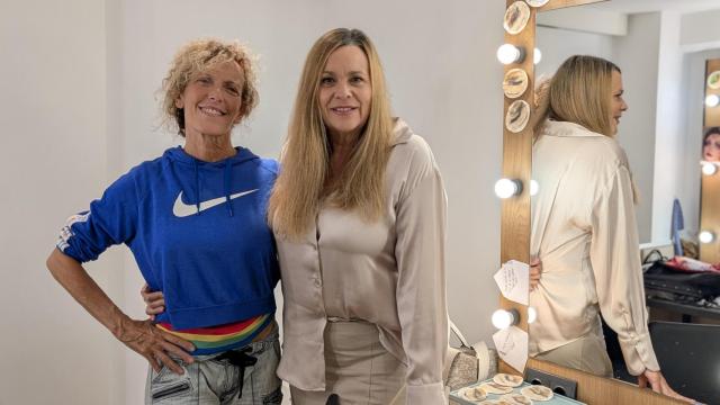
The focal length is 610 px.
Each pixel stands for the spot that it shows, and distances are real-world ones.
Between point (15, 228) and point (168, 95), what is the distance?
0.77 metres

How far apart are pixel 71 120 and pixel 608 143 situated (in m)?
1.62

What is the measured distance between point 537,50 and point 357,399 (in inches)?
40.1

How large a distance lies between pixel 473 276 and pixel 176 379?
37.3 inches

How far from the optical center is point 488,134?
1828 mm

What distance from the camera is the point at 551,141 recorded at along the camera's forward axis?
5.28 ft

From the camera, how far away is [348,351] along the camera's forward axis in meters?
1.38

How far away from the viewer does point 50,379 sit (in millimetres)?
1996

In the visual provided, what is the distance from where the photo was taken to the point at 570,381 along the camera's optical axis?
1622 mm

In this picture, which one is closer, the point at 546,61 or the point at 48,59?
the point at 546,61

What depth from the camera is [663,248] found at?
1406mm

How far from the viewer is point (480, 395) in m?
1.60

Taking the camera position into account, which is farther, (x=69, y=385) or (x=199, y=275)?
(x=69, y=385)

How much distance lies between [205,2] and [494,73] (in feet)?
3.52

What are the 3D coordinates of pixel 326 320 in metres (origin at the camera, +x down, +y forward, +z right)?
(0.26, 1.37, -0.07)

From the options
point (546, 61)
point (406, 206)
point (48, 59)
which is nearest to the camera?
point (406, 206)

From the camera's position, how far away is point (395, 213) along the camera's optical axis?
4.31 feet

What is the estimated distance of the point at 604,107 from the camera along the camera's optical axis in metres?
1.47

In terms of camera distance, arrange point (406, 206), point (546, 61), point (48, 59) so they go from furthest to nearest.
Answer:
point (48, 59) > point (546, 61) > point (406, 206)

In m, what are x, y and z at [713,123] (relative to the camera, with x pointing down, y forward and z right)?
(-0.17, 1.34, 0.78)

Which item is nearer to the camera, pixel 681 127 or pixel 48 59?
pixel 681 127

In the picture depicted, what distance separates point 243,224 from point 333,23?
4.25 feet

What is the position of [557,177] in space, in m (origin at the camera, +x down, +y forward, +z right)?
(-0.07, 1.60, 0.52)
